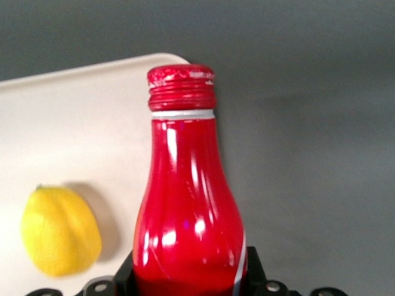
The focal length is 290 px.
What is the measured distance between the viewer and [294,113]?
251 mm

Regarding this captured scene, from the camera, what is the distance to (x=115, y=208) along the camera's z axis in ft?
0.882

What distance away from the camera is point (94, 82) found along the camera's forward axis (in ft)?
0.852

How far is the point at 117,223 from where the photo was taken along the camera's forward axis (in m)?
0.270

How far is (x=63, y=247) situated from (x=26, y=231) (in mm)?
32

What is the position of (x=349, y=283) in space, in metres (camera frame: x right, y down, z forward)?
(0.144, 0.129, 0.262)

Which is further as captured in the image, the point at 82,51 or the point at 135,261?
the point at 82,51

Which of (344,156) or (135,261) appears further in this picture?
(344,156)

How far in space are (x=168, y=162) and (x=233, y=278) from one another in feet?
0.177

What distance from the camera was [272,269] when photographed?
10.48 inches

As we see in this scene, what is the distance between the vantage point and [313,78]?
9.70 inches

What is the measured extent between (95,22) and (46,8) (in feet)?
0.144

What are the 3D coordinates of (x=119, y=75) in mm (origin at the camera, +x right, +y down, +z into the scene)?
(-67, -63, 257)

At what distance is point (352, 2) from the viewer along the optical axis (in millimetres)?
238

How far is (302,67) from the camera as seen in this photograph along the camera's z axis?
9.70 inches

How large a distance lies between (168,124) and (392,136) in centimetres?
22.5

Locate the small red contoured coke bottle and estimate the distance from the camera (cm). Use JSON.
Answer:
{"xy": [189, 227], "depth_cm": 10.9}
